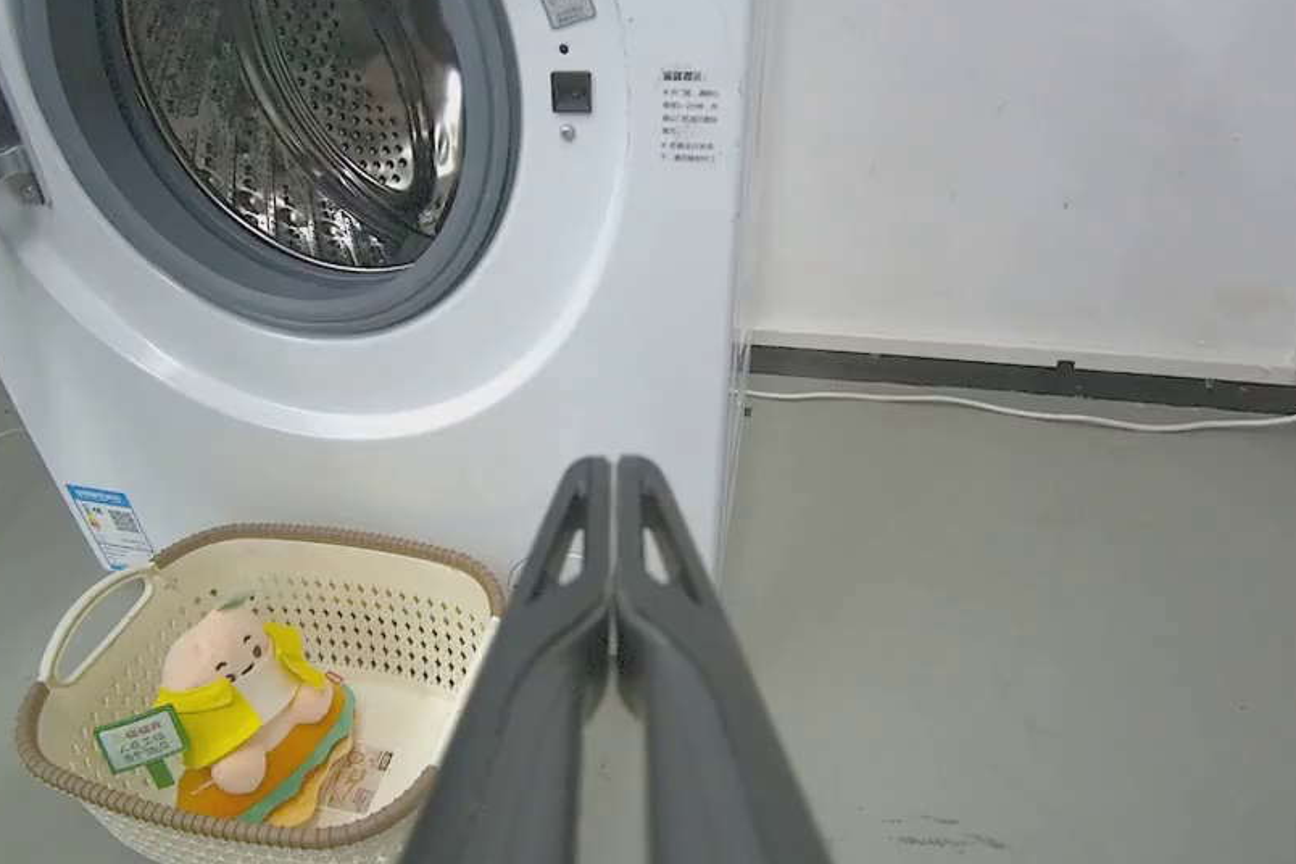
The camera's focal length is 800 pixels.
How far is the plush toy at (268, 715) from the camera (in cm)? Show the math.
True size: about 13.8 cm
Edge pixels: (161, 694), (350, 732)
Apparent size = sqrt((350 - 161)^2 + (732 - 694)^2) = 193 px
Distance = focal length * true size / apparent size = 800 * 13.8 / 193 = 57.2 cm
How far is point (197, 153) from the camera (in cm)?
62.3
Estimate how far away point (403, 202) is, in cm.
92.1
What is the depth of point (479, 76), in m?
0.44
